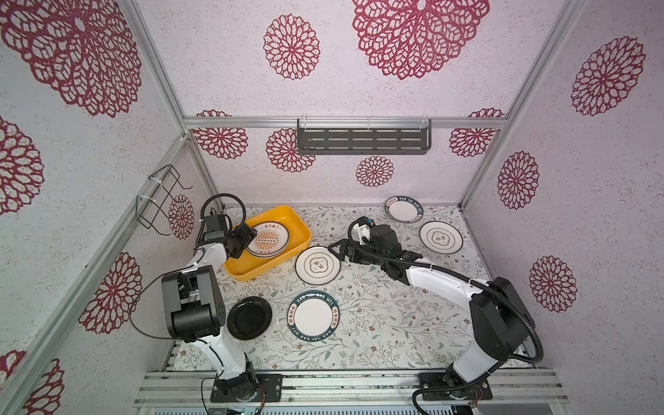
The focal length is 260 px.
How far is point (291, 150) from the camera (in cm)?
107.0
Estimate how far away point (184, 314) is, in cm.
49.0
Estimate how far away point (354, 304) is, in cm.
92.4
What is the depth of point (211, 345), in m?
0.539
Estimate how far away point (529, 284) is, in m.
0.886
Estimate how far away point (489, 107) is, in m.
0.939
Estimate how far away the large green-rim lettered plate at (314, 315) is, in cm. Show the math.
Edge pixels: (295, 297), (332, 333)
Real span ~ 18.1 cm
Apparent span = sqrt((332 - 295)**2 + (333 - 297)**2) = 52 px
Distance = focal length * real span / apparent span = 260 * 18.1 / 52 = 90.5 cm
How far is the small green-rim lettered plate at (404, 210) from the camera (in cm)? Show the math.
Edge pixels: (384, 210), (425, 210)
Real span ~ 19.4 cm
Apparent span = 425 - 384 = 41 px
Distance = focal length * real span / apparent span = 260 * 19.4 / 41 = 123.0 cm
